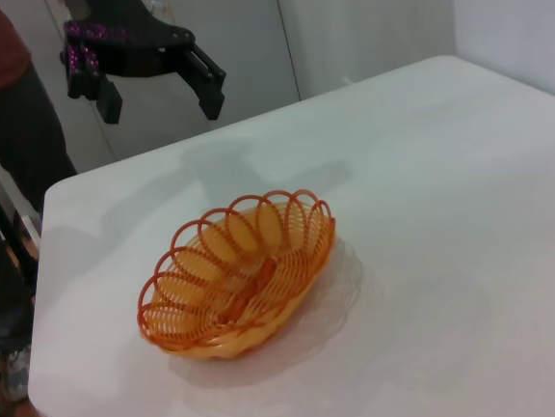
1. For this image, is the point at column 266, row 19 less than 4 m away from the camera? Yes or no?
yes
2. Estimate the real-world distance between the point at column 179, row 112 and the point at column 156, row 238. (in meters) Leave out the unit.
1.278
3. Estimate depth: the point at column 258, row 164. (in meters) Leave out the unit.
0.698
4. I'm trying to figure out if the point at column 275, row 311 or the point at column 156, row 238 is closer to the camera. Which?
point at column 275, row 311
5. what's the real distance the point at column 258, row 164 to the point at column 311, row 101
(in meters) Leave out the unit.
0.177
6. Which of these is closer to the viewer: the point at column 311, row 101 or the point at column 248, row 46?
point at column 311, row 101
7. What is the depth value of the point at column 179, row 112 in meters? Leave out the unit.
1.825
